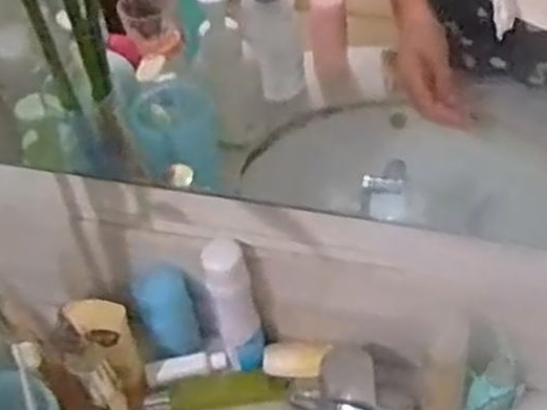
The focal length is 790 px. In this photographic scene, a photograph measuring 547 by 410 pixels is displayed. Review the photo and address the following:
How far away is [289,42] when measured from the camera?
3.492 feet

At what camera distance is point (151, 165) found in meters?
0.845

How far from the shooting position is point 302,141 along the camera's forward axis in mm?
1074

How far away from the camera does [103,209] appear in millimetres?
719

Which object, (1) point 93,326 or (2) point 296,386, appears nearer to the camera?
(1) point 93,326

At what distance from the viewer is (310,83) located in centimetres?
106.6

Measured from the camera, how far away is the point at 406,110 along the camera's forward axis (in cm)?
105.8

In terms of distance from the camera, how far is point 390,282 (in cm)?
75.3

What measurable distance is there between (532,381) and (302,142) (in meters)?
0.479

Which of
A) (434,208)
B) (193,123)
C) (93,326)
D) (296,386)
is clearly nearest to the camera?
(93,326)

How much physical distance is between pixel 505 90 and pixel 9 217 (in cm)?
59.6

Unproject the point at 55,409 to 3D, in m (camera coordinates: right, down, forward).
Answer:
(-0.180, 0.170, 0.664)

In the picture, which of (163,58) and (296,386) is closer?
(296,386)

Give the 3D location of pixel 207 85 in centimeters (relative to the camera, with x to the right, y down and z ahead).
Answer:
(-7.6, -14.0, 95.3)

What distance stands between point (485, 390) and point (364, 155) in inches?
18.20

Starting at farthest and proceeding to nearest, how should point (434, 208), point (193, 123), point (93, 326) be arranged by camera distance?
point (434, 208), point (193, 123), point (93, 326)

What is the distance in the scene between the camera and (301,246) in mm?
699

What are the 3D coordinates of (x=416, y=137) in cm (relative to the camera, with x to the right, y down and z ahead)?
(19.1, -9.0, 104.3)

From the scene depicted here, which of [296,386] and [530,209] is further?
[530,209]

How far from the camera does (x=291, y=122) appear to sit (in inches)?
41.93

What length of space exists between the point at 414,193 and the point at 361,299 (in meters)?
0.315

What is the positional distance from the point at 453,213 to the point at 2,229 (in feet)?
1.837

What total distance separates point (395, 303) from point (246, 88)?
0.356m
